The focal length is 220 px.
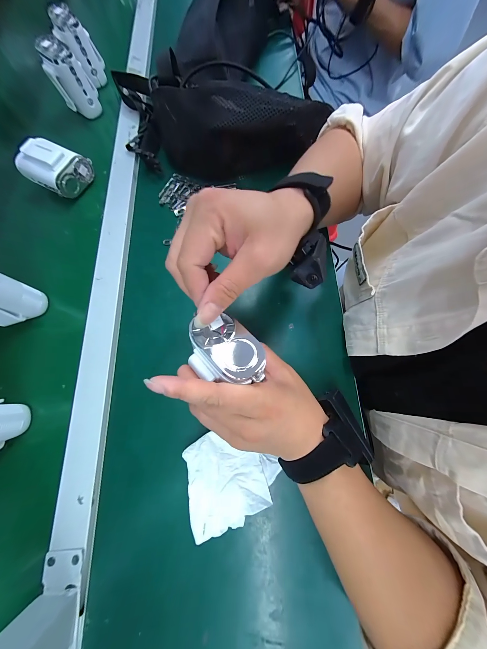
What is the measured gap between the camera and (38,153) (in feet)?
1.07

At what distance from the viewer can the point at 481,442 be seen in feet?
0.47

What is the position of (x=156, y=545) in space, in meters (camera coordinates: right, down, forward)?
(-0.093, 0.239, 0.241)

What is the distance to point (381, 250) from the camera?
0.808 feet

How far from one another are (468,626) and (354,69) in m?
0.96

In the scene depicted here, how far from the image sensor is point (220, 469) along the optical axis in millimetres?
235

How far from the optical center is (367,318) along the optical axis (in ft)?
0.72

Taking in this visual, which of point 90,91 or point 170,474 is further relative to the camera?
point 90,91

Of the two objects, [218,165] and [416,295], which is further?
[218,165]

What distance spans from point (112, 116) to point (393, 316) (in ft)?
2.17

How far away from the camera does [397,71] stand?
57.0cm

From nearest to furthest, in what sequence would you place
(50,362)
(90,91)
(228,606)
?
(228,606) < (50,362) < (90,91)

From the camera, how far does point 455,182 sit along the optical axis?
16.8cm

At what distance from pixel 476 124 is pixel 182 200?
328 millimetres

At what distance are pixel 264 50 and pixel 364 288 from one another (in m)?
0.58

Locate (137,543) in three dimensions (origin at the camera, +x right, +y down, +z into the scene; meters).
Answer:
(-0.113, 0.234, 0.238)

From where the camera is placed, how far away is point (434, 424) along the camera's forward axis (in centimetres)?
16.9

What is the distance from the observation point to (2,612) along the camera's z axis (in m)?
0.24

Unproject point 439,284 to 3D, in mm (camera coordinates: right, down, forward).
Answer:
(149, -30, 170)

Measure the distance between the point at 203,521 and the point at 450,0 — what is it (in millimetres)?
885

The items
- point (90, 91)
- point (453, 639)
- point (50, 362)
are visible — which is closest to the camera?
point (453, 639)

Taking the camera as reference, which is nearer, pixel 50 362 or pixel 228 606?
pixel 228 606

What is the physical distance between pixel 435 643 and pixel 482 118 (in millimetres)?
356
